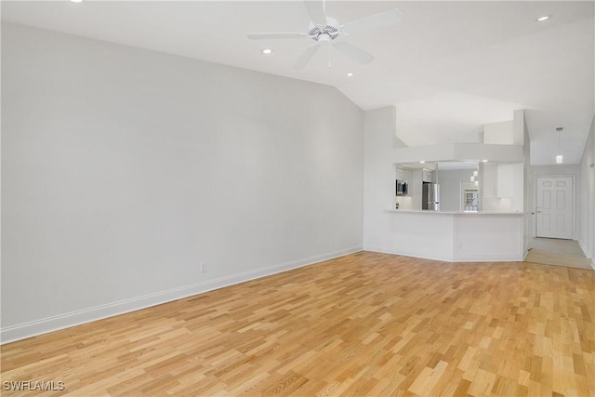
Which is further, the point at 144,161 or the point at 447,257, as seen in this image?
the point at 447,257

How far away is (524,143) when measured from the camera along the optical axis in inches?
242

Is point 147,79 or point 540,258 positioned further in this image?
point 540,258

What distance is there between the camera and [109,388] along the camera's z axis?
2127 millimetres

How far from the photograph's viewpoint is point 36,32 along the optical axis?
9.60ft

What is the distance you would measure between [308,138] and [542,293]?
428 centimetres

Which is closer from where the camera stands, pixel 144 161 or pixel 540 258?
pixel 144 161

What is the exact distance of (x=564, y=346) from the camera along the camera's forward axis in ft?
8.79

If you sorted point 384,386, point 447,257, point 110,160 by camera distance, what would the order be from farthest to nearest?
point 447,257
point 110,160
point 384,386

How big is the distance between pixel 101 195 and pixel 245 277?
2288mm

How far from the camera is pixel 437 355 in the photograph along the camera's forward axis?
8.29 feet

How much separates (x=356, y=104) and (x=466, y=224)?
3445 millimetres

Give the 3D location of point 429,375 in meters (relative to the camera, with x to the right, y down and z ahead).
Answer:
(0.99, 1.32, 2.26)

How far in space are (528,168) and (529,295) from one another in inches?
166

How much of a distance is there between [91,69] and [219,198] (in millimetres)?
2076

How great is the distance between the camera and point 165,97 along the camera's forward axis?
3.76m

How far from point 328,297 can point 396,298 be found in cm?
87

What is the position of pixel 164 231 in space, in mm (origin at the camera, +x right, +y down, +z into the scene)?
(-1665, 418, 3773)

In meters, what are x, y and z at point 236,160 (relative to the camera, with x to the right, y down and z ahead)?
(-0.91, -0.57, 4.54)

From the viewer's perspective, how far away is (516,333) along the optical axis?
2.94 metres

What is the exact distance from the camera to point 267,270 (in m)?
4.98

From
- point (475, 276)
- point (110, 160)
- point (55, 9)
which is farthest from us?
point (475, 276)

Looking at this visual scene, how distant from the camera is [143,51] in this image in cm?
359
